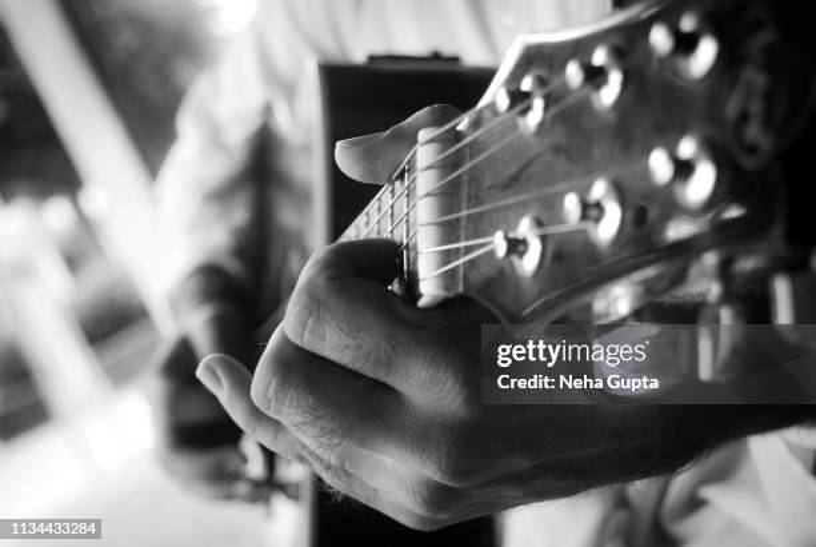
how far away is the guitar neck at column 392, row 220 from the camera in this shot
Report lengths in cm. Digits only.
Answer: 41.2
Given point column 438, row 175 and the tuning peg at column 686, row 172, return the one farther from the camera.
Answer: point column 438, row 175
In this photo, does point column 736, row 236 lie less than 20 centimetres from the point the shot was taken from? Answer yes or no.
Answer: no
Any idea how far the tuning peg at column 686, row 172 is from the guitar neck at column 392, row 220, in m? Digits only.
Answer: 0.141
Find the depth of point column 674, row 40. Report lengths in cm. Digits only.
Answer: 29.3
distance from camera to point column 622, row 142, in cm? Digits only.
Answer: 30.7
